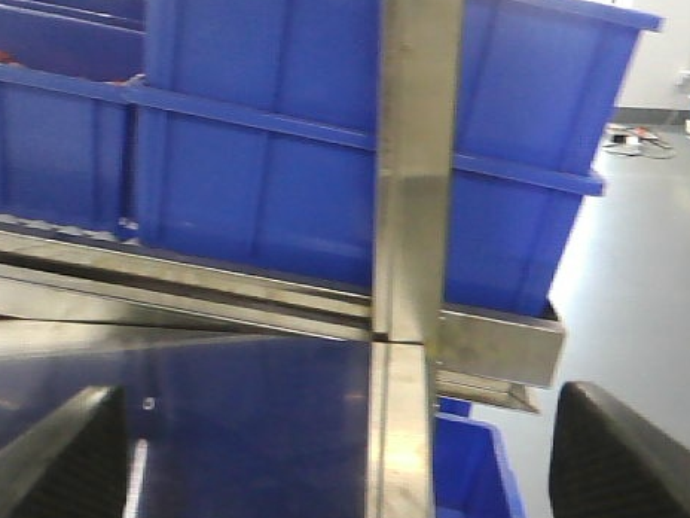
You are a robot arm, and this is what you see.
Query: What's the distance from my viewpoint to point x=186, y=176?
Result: 29.9 inches
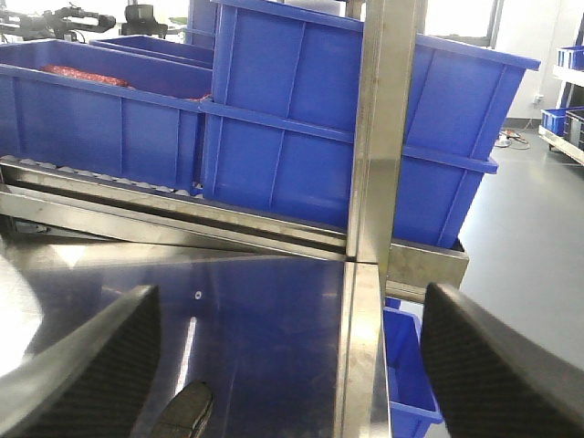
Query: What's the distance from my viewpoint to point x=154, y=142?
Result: 31.8 inches
